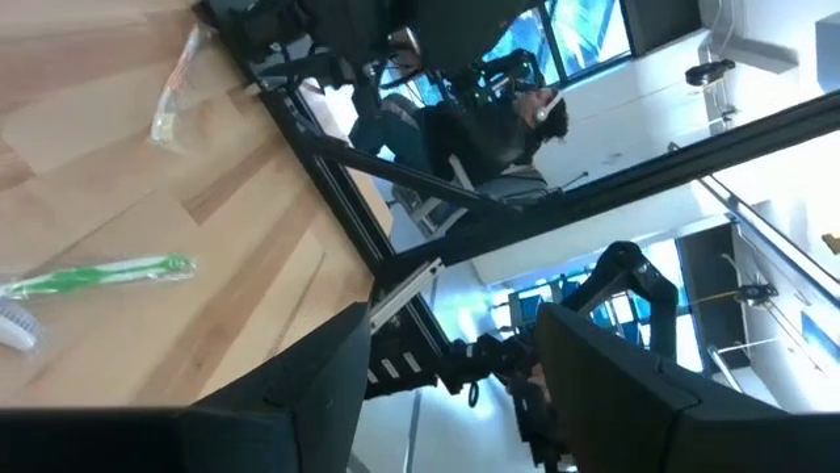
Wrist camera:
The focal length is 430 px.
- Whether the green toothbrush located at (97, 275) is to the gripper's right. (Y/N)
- N.
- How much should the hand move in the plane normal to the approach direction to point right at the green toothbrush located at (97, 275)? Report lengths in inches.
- 8.8 inches left; 2.3 inches down.
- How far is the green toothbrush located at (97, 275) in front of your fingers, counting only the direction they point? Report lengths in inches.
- Roughly 6.0 inches.
